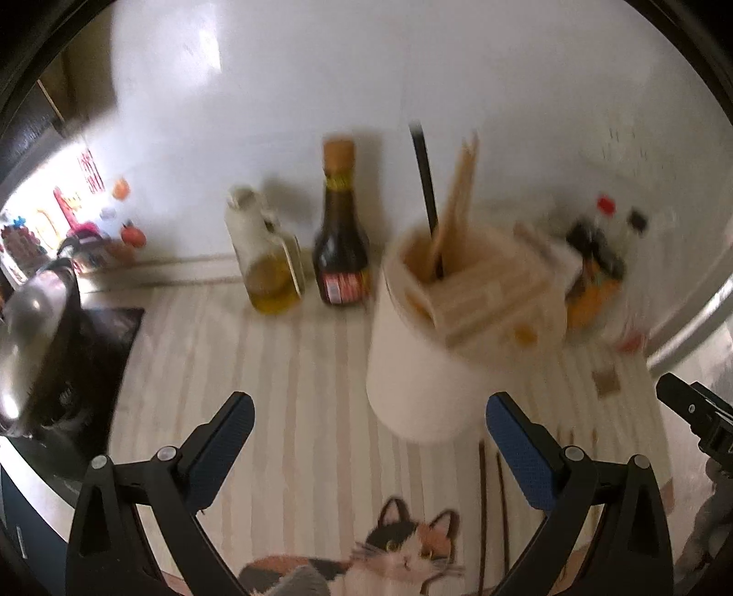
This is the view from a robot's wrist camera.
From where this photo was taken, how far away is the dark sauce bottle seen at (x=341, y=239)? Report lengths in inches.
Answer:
~12.3 inches
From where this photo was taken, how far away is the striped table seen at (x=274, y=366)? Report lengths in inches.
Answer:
~13.7 inches
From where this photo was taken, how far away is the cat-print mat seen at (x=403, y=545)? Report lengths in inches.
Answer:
~8.9 inches
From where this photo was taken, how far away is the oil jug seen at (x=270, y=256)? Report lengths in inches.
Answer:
~12.7 inches
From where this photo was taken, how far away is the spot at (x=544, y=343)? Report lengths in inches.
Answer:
~6.2 inches
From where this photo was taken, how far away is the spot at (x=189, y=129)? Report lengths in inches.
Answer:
~9.0 inches
